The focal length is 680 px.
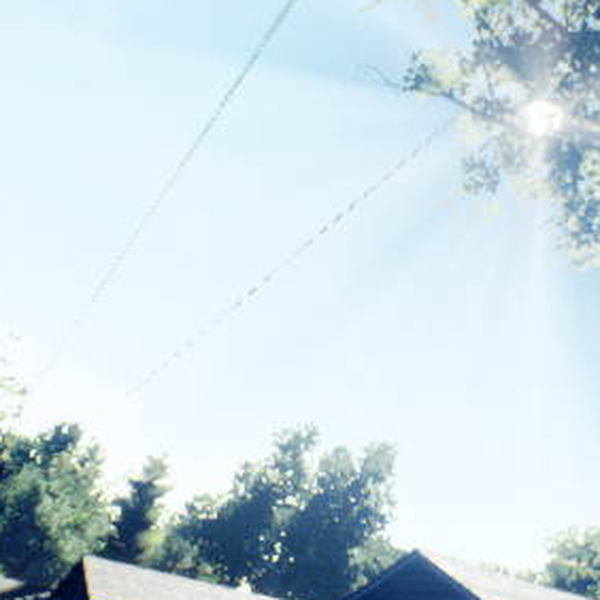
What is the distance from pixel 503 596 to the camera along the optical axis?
567 inches

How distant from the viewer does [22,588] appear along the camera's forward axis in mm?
78743

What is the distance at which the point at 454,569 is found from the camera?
15476 mm

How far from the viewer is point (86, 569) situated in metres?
38.0

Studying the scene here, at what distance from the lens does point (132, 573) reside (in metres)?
39.6

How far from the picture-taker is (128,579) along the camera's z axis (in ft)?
126

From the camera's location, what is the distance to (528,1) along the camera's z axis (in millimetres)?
12037
